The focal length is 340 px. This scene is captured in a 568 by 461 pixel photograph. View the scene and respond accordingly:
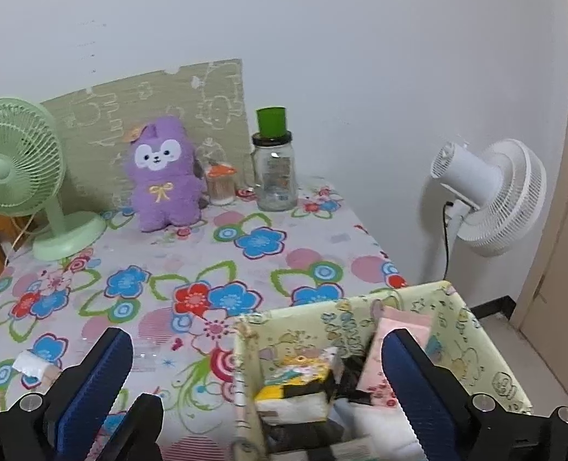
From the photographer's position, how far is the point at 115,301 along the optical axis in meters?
0.43

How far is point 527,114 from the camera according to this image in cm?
79.9

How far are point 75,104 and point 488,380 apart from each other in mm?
802

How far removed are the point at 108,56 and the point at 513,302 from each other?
5.444ft

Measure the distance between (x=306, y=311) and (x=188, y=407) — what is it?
15.7 cm

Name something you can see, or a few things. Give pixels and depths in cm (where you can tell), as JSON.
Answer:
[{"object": "pink pack", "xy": [376, 373]}, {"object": "pale green patterned fabric box", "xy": [466, 346], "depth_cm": 24.0}]

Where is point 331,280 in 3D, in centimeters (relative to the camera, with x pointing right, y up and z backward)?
(6.6, -6.8, -45.2)

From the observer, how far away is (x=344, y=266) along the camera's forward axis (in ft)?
1.56

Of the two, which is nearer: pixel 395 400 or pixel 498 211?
pixel 395 400

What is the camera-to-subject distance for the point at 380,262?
18.90 inches

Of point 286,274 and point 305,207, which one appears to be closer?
point 286,274

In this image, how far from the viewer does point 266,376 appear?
0.29 meters

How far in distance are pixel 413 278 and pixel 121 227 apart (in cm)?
85.1

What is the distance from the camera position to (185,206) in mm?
598

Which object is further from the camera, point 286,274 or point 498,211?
point 498,211

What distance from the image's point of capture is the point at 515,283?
1.18 metres

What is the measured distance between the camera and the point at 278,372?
0.26 m

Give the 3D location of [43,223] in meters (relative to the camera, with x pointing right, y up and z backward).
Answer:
(-0.590, 0.021, -0.676)
